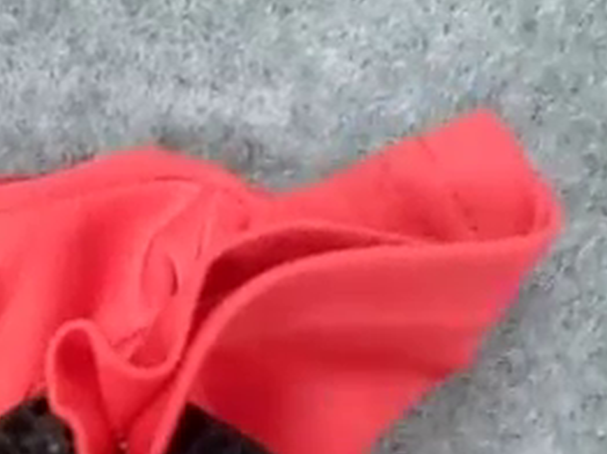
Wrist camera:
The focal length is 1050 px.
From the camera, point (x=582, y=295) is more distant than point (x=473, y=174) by 1.2 inches.
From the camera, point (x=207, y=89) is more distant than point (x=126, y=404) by 2.1 inches.
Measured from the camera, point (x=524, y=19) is 7.4 inches away.
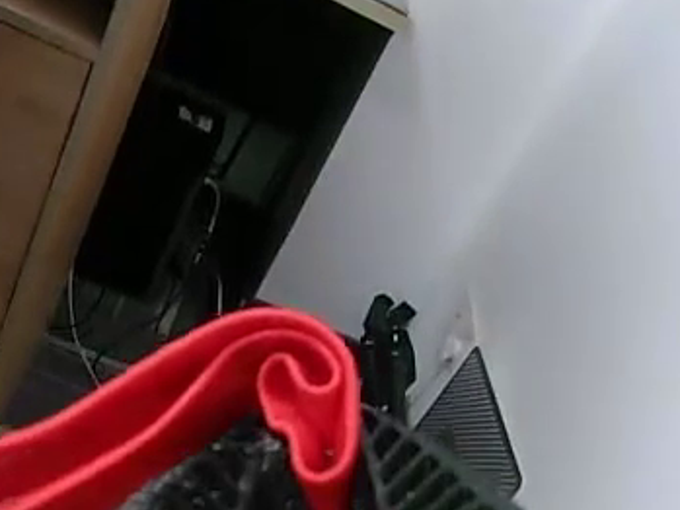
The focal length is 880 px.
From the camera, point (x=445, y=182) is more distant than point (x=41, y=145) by 8.2 inches.
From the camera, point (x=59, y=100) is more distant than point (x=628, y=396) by 7.2 inches.
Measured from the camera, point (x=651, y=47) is 28.9 inches away.
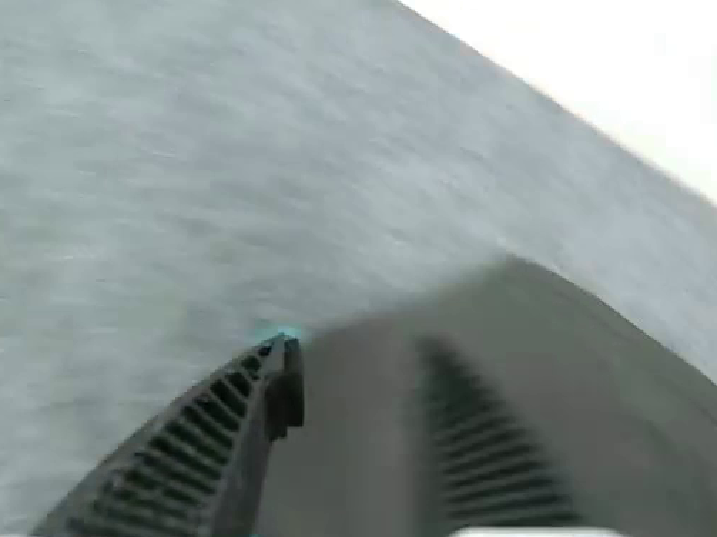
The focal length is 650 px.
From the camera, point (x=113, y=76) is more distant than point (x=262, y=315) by 1.7 inches.
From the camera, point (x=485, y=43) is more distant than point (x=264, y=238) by 4.8 inches.
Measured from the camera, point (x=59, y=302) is 9.4 inches away.
